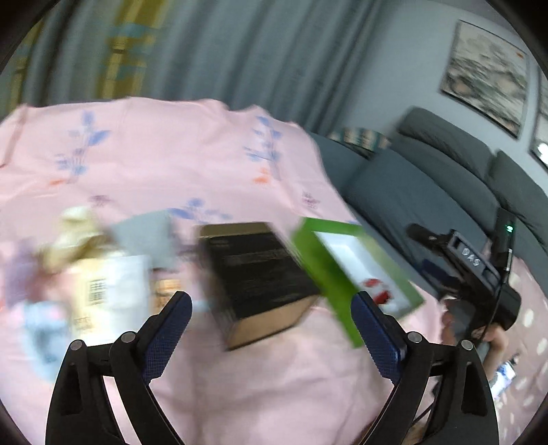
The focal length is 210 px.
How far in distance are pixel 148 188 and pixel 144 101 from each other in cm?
27.8

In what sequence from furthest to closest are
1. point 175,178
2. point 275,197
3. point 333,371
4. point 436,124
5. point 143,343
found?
1. point 436,124
2. point 275,197
3. point 175,178
4. point 333,371
5. point 143,343

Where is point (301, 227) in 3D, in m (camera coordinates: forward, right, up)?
(0.428, 0.060, 0.014)

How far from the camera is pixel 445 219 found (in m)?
0.62

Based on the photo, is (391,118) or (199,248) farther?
(391,118)

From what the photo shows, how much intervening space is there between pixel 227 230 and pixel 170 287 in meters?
0.11

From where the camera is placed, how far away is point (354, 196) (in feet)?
2.82

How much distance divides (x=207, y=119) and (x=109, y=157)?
304 mm

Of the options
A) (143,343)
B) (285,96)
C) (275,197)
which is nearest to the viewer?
(143,343)

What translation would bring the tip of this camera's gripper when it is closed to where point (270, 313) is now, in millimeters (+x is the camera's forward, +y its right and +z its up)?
(79, -1, -48)

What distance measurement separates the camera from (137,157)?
0.45m

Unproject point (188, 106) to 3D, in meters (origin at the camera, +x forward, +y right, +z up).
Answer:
(0.516, -0.251, 0.383)

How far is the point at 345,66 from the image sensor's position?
0.99 m

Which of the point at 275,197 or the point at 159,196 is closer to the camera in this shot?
the point at 159,196

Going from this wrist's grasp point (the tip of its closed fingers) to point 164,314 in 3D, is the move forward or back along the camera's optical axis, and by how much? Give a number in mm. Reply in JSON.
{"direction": "back", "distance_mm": 47}

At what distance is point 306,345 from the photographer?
10.67 inches

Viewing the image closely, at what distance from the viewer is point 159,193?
43.6 cm

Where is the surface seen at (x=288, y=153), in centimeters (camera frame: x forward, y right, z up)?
(66.3, 5.7, 26.5)

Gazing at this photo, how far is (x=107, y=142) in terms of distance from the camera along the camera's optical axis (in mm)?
385

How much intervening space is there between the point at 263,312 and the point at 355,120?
152.4 centimetres

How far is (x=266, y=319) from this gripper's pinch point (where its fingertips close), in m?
0.10

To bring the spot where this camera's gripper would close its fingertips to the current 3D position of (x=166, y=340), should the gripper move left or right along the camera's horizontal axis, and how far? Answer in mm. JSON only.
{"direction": "left", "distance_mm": 46}

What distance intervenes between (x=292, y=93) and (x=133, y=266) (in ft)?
3.92

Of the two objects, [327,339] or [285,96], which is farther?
[285,96]

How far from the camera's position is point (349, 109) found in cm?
125.0

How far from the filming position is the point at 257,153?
24.37 inches

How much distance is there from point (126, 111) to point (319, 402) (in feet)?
2.41
